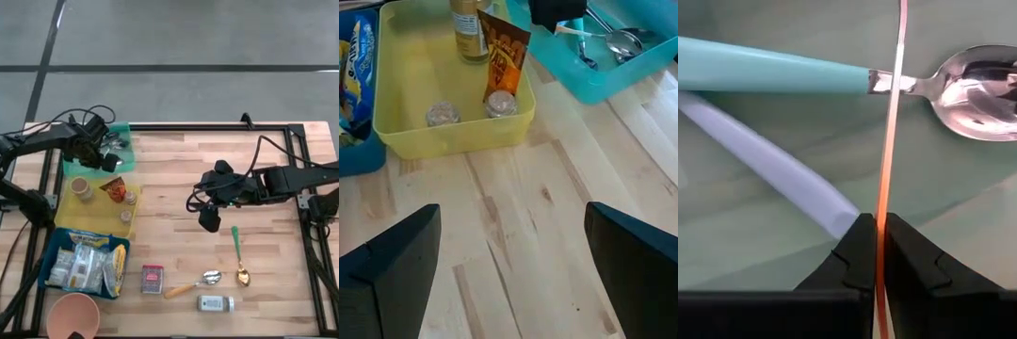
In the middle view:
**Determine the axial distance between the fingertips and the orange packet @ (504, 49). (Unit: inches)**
11.2

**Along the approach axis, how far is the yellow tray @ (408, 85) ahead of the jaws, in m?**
0.380

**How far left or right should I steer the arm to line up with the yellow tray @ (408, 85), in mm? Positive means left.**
137

